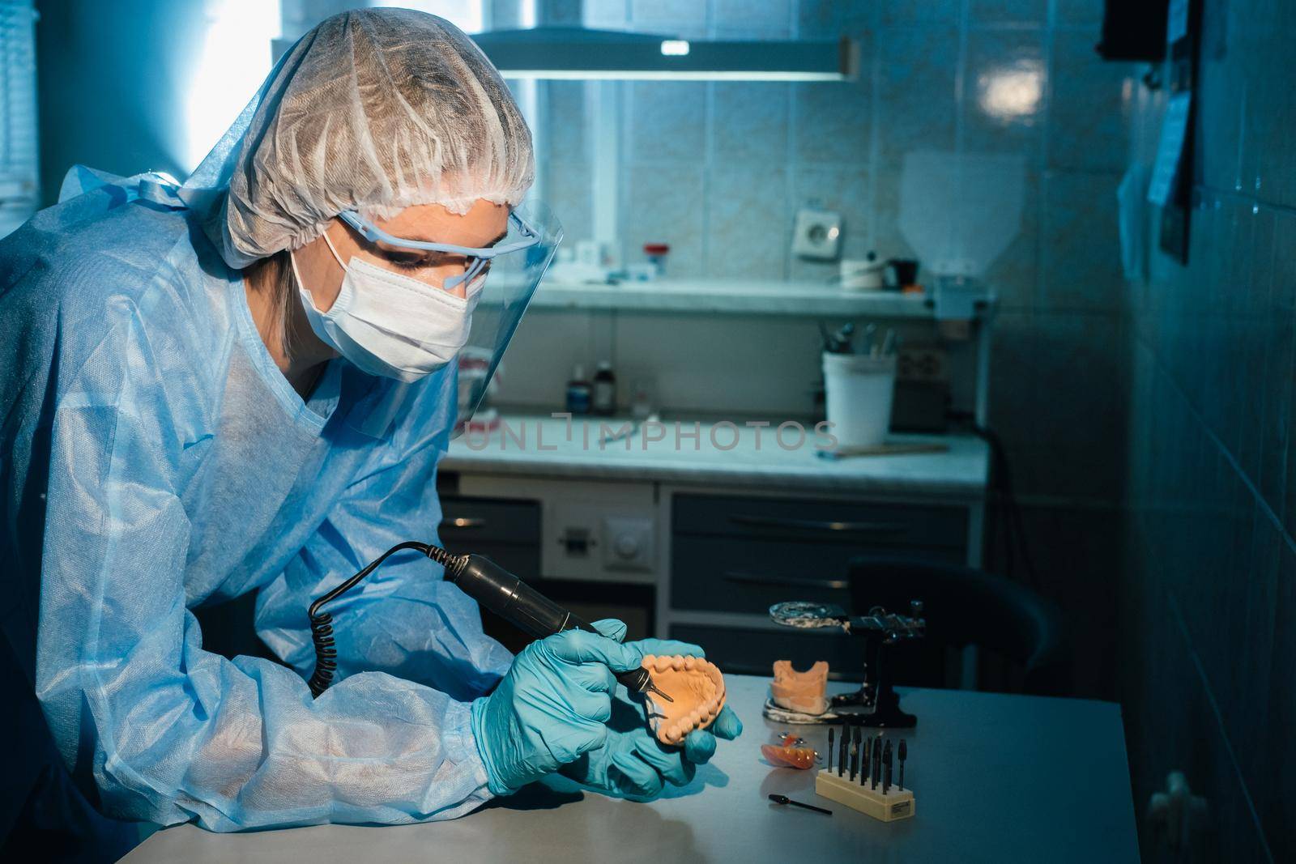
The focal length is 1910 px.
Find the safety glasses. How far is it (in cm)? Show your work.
Location: (453, 248)
Edges: (338, 218), (535, 244)
Apparent size = √((535 − 338)² + (244 − 218)²) = 199 px
True size ≈ 15.7 cm
Distance = focal length × true size ÷ apparent size = 1910 × 15.7 ÷ 199 = 150.7 cm
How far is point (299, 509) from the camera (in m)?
1.619
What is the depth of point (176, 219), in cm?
150.1
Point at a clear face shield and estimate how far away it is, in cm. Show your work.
Location: (489, 289)
Edges: (460, 434), (517, 206)
Apparent size = √((517 − 460)² + (434 − 206)²) = 235 px
True size ≈ 20.4 cm
Distance = focal length × true size ÷ apparent size = 1910 × 20.4 ÷ 235 = 165.8 cm
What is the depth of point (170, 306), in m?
1.427
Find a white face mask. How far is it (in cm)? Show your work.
Location: (390, 320)
Edges: (302, 302), (466, 336)
Apparent size = √((466 − 302)² + (336 − 302)²) = 167 px
True size ≈ 13.0 cm
Distance = focal length × true size ÷ apparent size = 1910 × 13.0 ÷ 167 = 148.7 cm
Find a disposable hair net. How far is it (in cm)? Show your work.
Location: (362, 134)
Edges: (181, 196), (505, 84)
Apparent size = √((505 − 181)² + (196 − 84)²) = 343 px
True size ≈ 25.9 cm
Distance = focal length × true size ÷ apparent size = 1910 × 25.9 ÷ 343 = 144.2 cm
